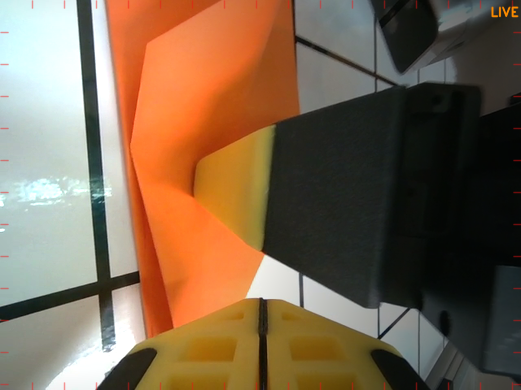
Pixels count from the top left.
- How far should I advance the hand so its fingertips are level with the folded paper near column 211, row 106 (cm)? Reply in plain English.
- Approx. 5.5 centimetres.
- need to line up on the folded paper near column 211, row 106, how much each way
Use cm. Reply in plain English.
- 1.9 centimetres to the left and 4.9 centimetres up should do it.
